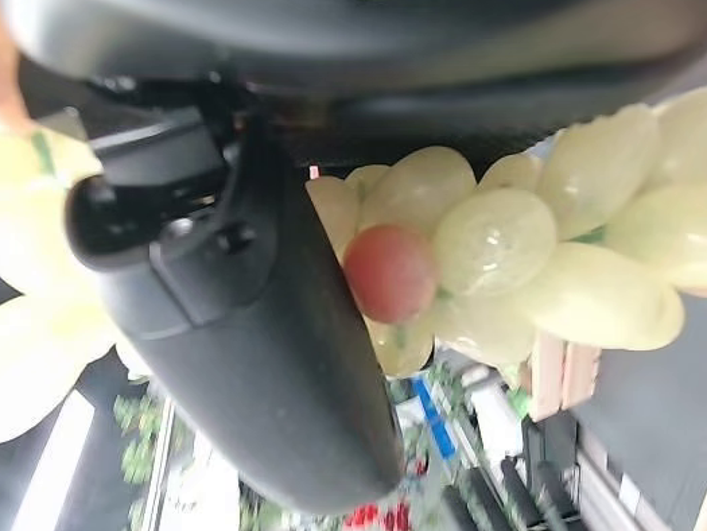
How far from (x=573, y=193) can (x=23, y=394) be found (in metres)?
0.123

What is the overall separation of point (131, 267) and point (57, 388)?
0.056 m

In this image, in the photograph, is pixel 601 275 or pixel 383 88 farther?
pixel 601 275

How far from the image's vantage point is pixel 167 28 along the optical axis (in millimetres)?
42

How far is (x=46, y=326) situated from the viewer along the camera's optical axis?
8.3 centimetres

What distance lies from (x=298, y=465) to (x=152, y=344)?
0.128ft

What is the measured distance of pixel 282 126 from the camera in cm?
6.5

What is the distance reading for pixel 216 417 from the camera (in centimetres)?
6.8

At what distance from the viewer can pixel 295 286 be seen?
0.201 ft

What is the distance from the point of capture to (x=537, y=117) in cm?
6.3

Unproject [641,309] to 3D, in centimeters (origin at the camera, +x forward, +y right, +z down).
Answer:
(8.0, 5.7, 0.9)

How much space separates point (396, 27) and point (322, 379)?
5.4 centimetres

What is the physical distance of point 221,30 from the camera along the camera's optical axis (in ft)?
0.139

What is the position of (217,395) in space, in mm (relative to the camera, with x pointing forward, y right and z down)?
(65, -23, 22)

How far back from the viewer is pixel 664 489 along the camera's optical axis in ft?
2.281

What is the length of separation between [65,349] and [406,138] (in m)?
0.082

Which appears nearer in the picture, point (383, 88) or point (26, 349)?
point (383, 88)

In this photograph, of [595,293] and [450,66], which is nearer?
[450,66]

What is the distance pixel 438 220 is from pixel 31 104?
7.2cm

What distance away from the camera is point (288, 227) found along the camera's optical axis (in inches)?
2.35

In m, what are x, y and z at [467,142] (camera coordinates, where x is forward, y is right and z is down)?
(0.086, 0.024, -0.025)
